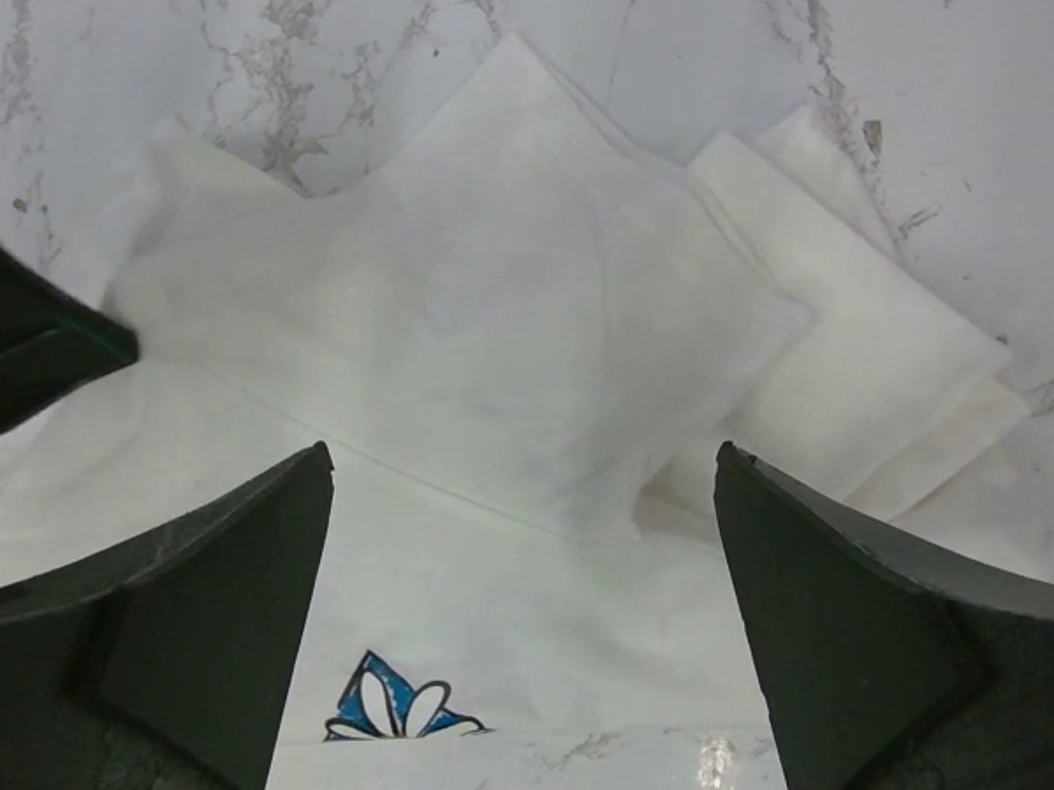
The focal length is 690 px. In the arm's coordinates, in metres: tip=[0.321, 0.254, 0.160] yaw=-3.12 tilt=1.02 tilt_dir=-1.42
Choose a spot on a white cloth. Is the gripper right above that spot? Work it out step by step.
White cloth: at (495, 322)
Going straight down, the gripper lands at: (591, 465)
Offset right in the image ≈ -0.038 m
Offset up in the image ≈ 0.059 m
Image right, in the arm's axes = (cos(yaw), sin(yaw)) = (cos(-3.12), sin(-3.12)) = (-1.000, -0.022)
Image up, in the arm's axes = (-sin(yaw), cos(yaw)) = (0.022, -1.000)
Move = offset right × image right + offset up × image up = -0.038 × (-1.000, -0.022) + 0.059 × (0.022, -1.000) = (0.039, -0.058) m
New position = tip + move = (0.321, 0.254) + (0.039, -0.058) = (0.360, 0.196) m
Distance to move = √(0.039² + (-0.058)²) = 0.070 m
Lined up (within 0.02 m)? 0.070 ≥ 0.02, so no
